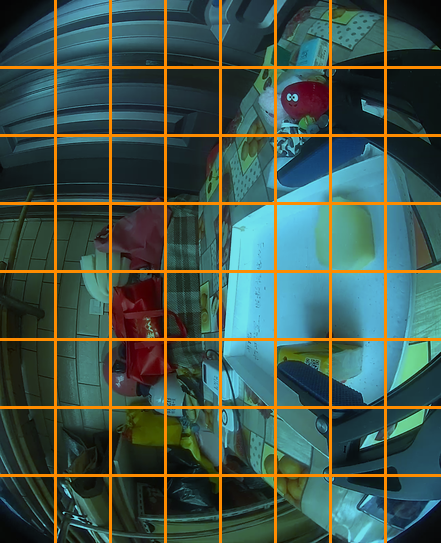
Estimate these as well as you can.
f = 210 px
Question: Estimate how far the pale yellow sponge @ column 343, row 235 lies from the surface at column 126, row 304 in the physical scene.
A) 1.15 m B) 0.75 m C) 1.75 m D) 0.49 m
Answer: B

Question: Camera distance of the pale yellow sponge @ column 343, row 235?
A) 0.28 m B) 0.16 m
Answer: B

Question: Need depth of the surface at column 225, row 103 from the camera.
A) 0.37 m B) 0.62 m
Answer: B

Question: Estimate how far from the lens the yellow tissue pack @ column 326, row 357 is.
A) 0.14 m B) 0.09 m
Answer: A

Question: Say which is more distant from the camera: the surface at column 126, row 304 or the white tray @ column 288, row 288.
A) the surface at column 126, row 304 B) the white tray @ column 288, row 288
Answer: A

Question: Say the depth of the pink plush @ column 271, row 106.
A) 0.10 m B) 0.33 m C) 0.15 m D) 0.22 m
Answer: D

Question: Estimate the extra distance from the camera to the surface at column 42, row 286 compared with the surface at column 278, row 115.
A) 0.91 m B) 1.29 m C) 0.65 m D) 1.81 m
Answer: C

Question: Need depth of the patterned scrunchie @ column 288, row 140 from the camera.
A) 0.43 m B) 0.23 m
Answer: B

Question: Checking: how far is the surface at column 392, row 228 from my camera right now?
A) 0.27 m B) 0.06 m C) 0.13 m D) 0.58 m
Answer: C

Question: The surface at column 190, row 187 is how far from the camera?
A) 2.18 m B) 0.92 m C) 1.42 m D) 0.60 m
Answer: B

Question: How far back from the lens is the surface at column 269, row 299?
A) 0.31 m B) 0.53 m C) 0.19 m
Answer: A

